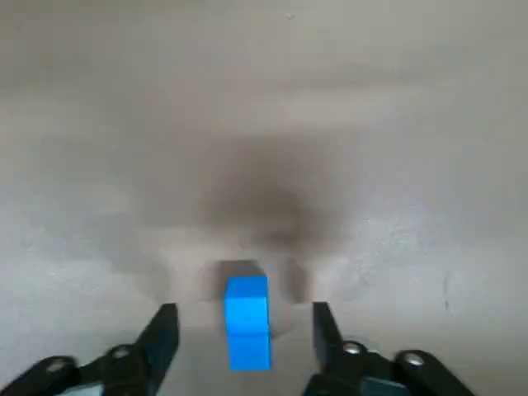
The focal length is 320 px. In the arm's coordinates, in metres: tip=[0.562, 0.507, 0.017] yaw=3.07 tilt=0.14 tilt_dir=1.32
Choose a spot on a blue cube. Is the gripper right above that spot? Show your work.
Blue cube: at (248, 326)
Spot straight below the gripper: (247, 311)
Error right in the picture ≈ 0.002 m
Error up in the picture ≈ 0.004 m
Picture right, in the arm's axes = (cos(yaw), sin(yaw)) = (cos(3.07), sin(3.07)) = (-0.997, 0.072)
Picture up, in the arm's axes = (-sin(yaw), cos(yaw)) = (-0.072, -0.997)
Move = error right * picture right + error up * picture up = 0.002 * (-0.997, 0.072) + 0.004 * (-0.072, -0.997) = (-0.002, -0.004) m
New position = tip + move = (0.562, 0.507) + (-0.002, -0.004) = (0.560, 0.503) m
Length of the move = sqrt((-0.002)^2 + (-0.004)^2) = 0.004 m
Lined up (within 0.02 m)? 0.004 < 0.02, so yes
